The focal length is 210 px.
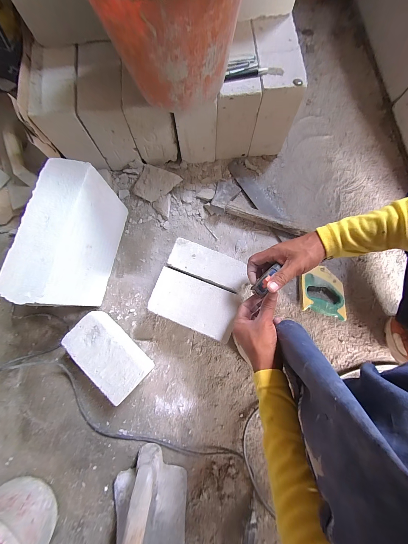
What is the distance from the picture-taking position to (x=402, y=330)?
20.37 inches

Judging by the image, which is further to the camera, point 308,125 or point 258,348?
point 308,125

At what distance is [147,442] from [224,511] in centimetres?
23.0

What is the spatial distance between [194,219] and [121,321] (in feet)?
1.14

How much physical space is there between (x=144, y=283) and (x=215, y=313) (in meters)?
0.23

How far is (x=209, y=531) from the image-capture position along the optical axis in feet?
1.55

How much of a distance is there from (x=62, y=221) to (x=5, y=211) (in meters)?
0.37

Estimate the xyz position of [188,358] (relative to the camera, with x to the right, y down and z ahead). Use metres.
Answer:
(-0.040, 0.223, 0.540)

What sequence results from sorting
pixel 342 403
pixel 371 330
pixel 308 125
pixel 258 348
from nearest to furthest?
pixel 342 403 → pixel 258 348 → pixel 371 330 → pixel 308 125

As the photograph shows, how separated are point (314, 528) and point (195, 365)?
0.35 meters

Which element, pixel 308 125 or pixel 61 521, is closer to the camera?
pixel 61 521

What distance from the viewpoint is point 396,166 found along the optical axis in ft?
2.11

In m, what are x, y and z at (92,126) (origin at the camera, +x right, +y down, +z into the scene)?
(-0.263, -0.344, 0.494)

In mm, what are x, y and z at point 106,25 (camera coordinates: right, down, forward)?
(-149, -377, 320)

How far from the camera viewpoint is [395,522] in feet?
0.34

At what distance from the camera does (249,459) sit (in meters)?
0.50

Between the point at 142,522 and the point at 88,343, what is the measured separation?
33.6cm

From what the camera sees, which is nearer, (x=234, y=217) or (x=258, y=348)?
(x=258, y=348)

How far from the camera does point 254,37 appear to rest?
0.49 m

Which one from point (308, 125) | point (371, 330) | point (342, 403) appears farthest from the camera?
point (308, 125)

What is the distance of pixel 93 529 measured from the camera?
1.530 ft

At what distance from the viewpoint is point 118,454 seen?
0.50 metres

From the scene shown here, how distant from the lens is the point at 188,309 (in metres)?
0.47
